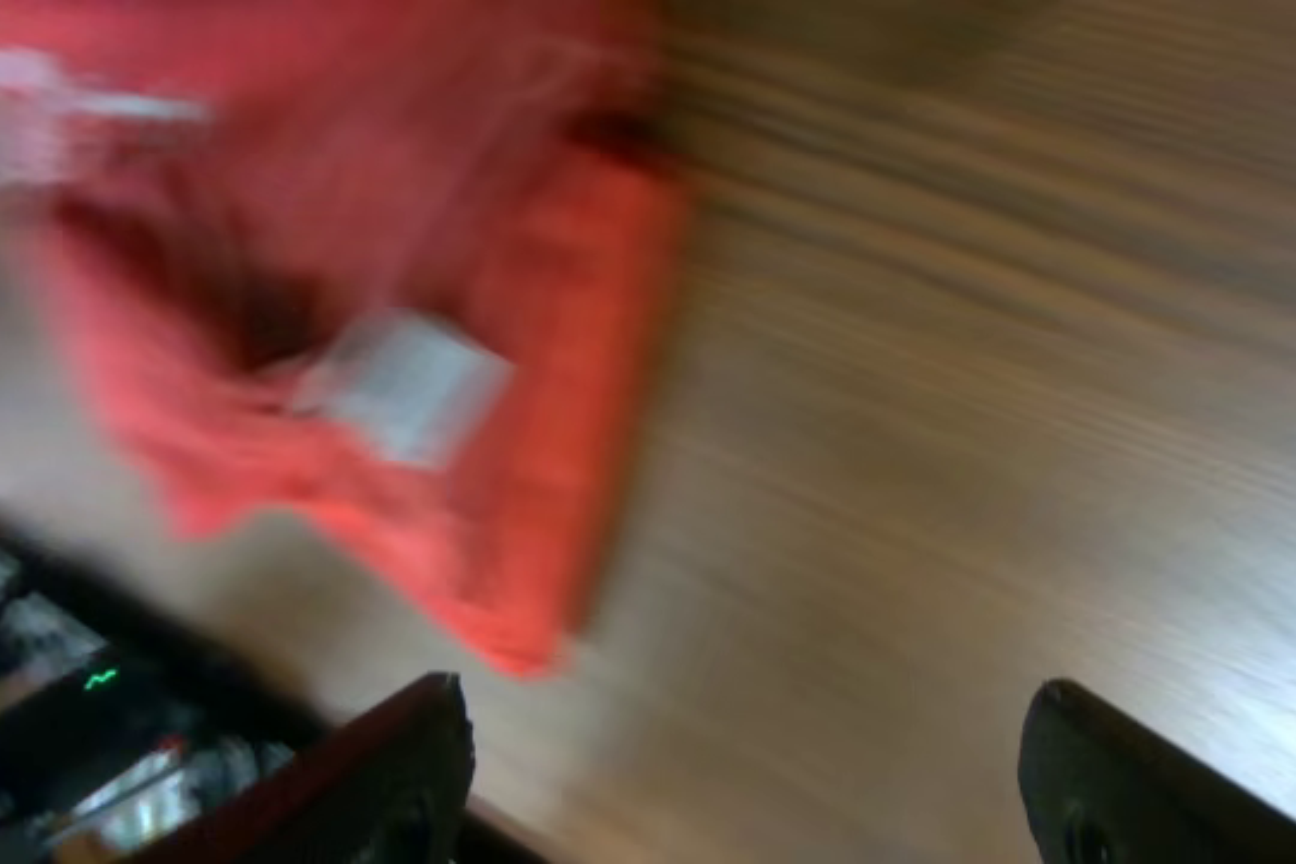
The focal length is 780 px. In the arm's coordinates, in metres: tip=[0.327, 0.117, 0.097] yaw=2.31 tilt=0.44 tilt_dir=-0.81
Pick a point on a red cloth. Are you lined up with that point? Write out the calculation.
Red cloth: pixel (404, 176)
Where the gripper would land: (942, 404)
Offset right in the image ≈ -0.137 m
Offset up in the image ≈ 0.046 m
Image right, in the arm's axes = (cos(yaw), sin(yaw)) = (cos(2.31), sin(2.31)) = (-0.674, 0.739)
Image up, in the arm's axes = (-sin(yaw), cos(yaw)) = (-0.739, -0.674)
Move = offset right × image right + offset up × image up = -0.137 × (-0.674, 0.739) + 0.046 × (-0.739, -0.674) = (0.058, -0.132) m
New position = tip + move = (0.327, 0.117) + (0.058, -0.132) = (0.385, -0.015) m
Distance to move = √(0.058² + (-0.132)²) = 0.144 m
Lined up (within 0.02 m)? 0.144 ≥ 0.02, so no
